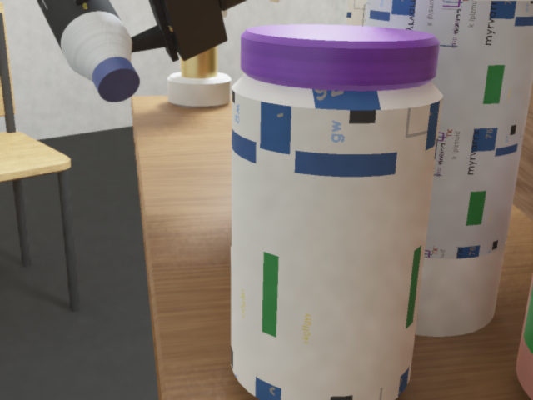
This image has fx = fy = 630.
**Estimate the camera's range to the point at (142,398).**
Approximately 147.7cm.

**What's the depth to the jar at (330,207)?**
Close to 20.2cm.

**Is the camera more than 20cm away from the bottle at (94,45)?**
yes

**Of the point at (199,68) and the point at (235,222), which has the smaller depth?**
The point at (235,222) is the nearer one.

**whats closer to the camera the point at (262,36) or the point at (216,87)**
The point at (262,36), it seems.

